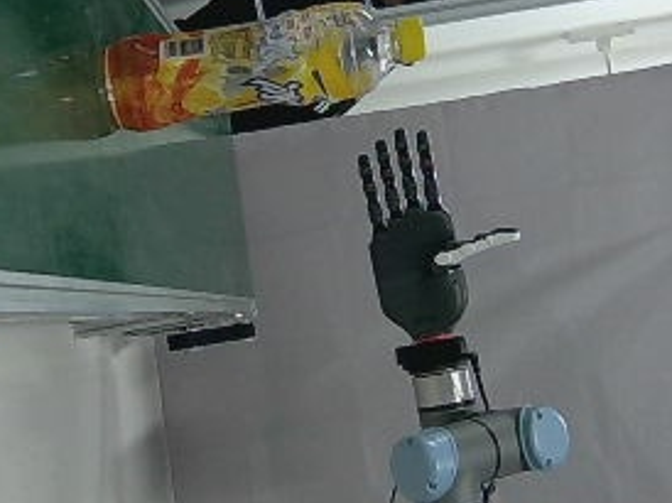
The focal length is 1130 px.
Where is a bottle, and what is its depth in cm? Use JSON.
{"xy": [212, 72], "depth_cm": 79.4}
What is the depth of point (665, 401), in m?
1.697
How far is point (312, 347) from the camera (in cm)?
174.2
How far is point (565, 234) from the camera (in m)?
1.726
